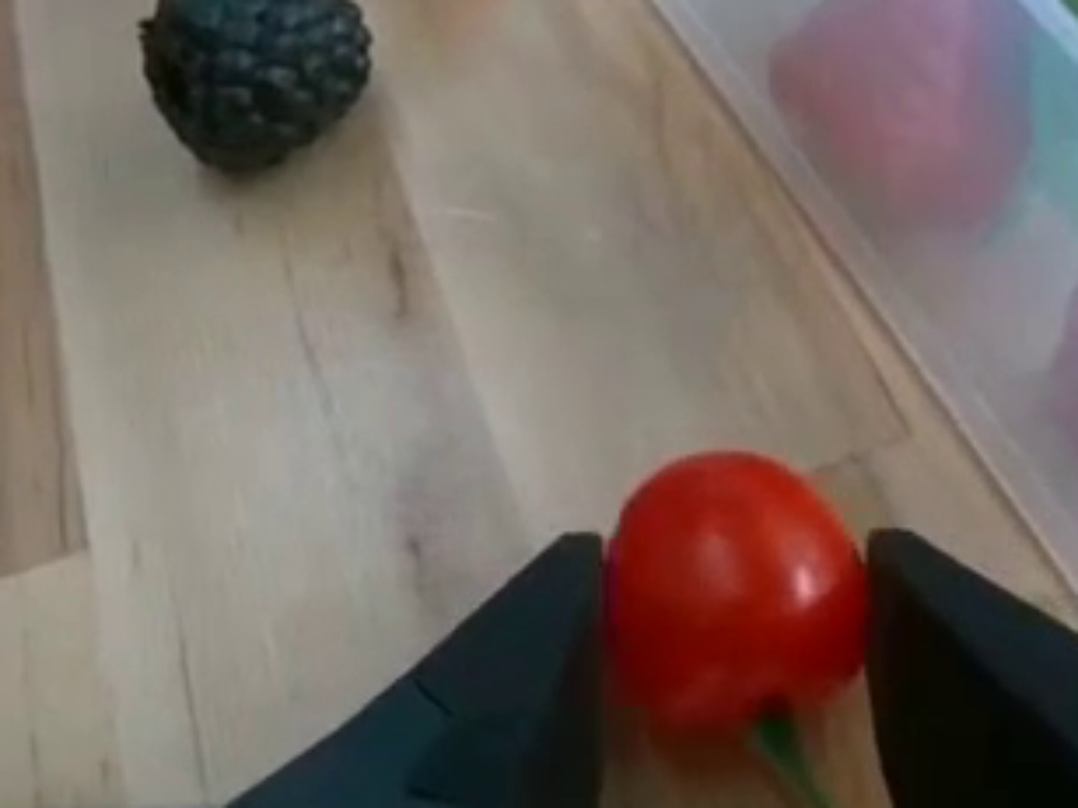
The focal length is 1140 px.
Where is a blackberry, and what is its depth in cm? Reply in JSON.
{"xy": [257, 40], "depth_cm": 13.3}
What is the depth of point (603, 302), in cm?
13.6
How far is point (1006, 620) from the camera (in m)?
0.08
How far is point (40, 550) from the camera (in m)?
0.12
